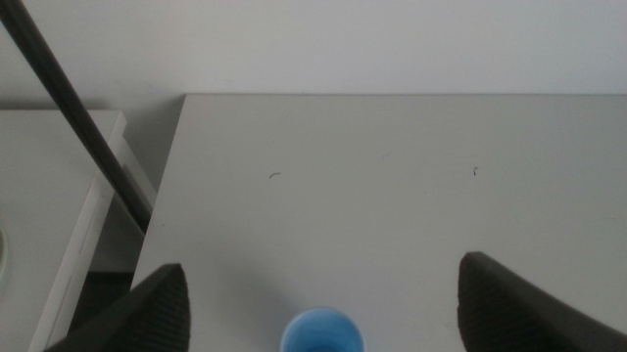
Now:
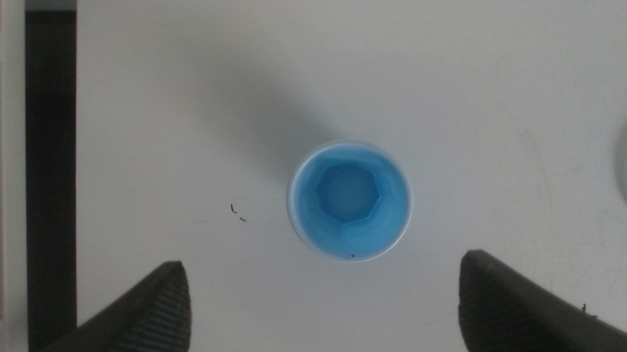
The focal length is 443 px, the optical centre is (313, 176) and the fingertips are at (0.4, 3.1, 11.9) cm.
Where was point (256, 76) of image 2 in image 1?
[256, 277]
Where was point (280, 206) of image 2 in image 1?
out of view
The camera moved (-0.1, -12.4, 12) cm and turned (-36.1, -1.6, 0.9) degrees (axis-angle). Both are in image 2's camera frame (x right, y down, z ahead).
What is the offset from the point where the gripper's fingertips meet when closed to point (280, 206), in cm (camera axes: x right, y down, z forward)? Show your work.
Match in image 1: out of view, so can't triangulate
Estimated depth ≈ 33.5 cm
Right of the camera = (x - centre x) · depth / focal length = (280 - 313) · 33.5 / 443 = -2.5 cm
Down from the camera = (y - centre y) · depth / focal length = (206 - 176) · 33.5 / 443 = 2.3 cm
From the fingertips = (right, down, depth) - fingertips = (-2.5, 2.3, 33.5) - (0.4, 3.1, 11.9) = (-2.9, -0.8, 21.6) cm
Between the fingers? no
